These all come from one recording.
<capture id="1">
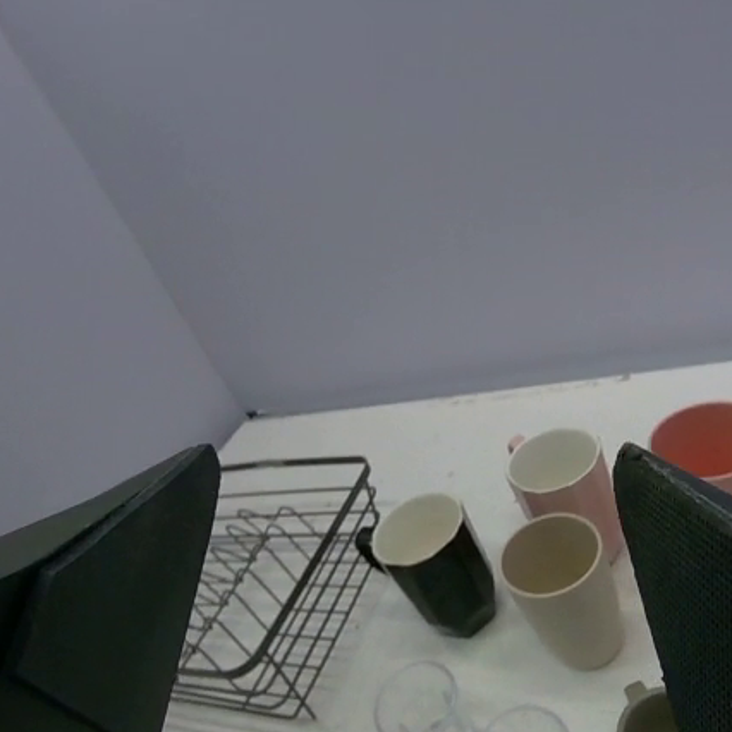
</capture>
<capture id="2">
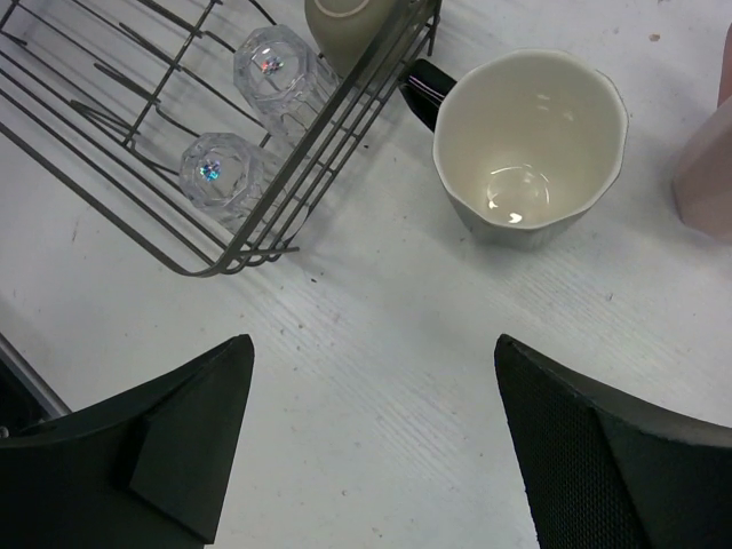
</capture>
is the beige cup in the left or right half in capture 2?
right
